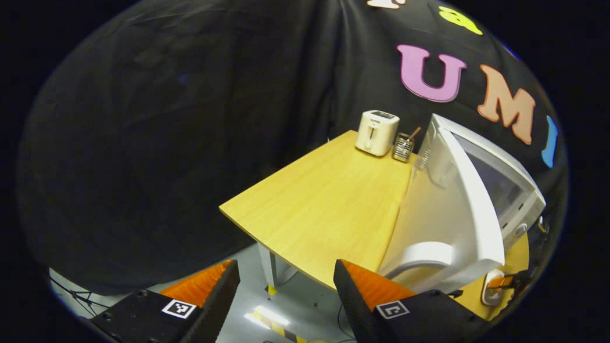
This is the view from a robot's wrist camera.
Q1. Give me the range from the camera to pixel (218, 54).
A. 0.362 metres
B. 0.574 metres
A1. A

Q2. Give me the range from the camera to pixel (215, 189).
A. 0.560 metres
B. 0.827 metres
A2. A

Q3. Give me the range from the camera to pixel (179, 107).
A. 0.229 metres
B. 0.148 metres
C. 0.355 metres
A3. C

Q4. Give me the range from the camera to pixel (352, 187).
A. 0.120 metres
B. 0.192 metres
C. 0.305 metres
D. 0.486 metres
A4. D

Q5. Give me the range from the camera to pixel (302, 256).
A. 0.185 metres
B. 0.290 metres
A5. B

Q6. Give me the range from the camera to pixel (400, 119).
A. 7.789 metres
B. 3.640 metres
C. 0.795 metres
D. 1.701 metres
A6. C

